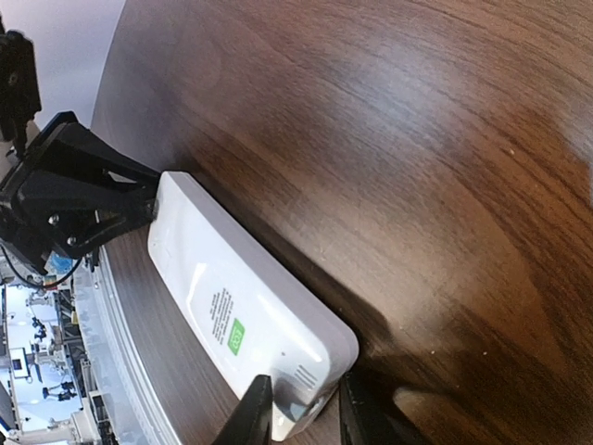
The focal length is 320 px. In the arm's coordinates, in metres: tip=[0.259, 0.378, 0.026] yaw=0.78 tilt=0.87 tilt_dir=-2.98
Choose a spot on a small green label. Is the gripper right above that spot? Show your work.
Small green label: at (237, 333)
Where the gripper would land: (306, 389)
Gap right in the image ~ -0.027 m
Gap up in the image ~ 0.015 m
Image right, in the arm's axes = (cos(yaw), sin(yaw)) = (cos(0.78), sin(0.78)) = (0.711, 0.703)
Image up, in the arm's axes = (-sin(yaw), cos(yaw)) = (-0.703, 0.711)
Move = gap right * image right + gap up * image up = -0.027 * (0.711, 0.703) + 0.015 * (-0.703, 0.711) = (-0.030, -0.008) m
Target = tip + move = (0.259, 0.378) + (-0.030, -0.008) = (0.229, 0.370) m
Distance to move = sqrt((-0.030)**2 + (-0.008)**2) = 0.031 m
Lined up (within 0.02 m)? 0.031 >= 0.02, so no
